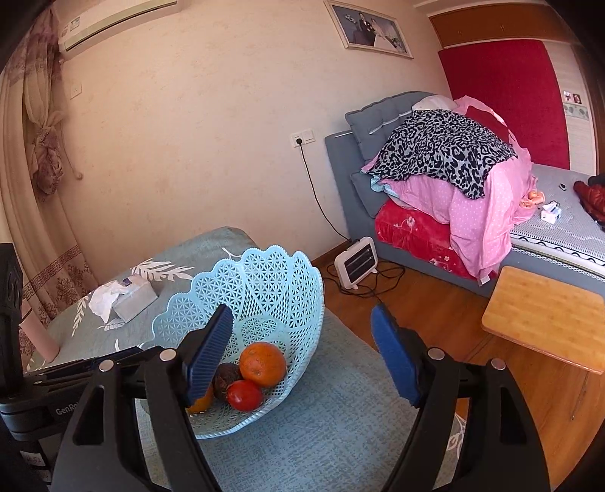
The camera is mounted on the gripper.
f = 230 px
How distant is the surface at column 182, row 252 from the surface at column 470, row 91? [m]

It's about 3.736 m.

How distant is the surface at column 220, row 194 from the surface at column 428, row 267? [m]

It's about 1.271 m.

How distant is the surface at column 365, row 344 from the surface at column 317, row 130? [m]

It's about 1.551 m.

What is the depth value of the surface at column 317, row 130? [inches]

Depth: 57.4 in.

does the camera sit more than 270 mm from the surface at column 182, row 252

yep

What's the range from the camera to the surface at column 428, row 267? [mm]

The depth is 1196 mm.

